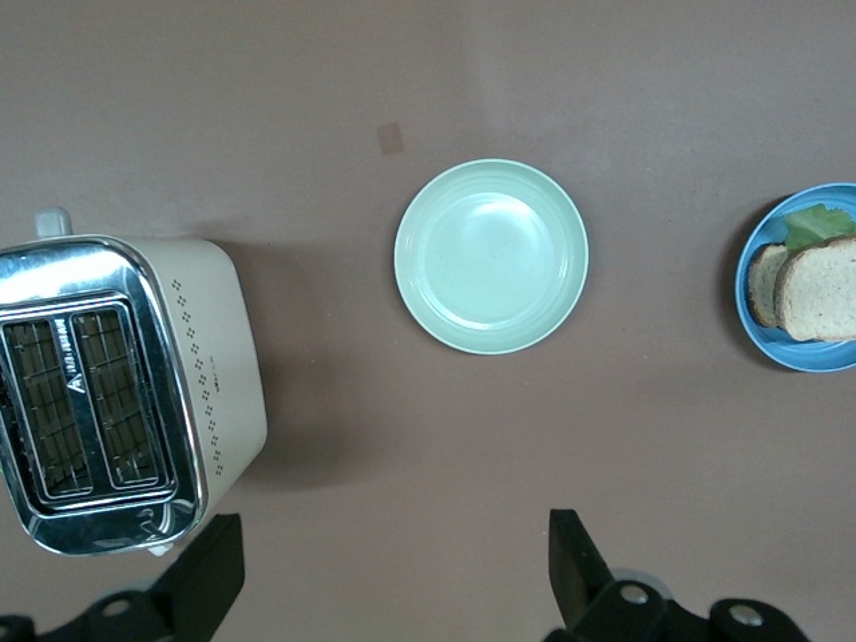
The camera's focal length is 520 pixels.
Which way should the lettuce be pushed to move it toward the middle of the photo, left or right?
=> Left.
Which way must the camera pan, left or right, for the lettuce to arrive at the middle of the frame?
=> Right.
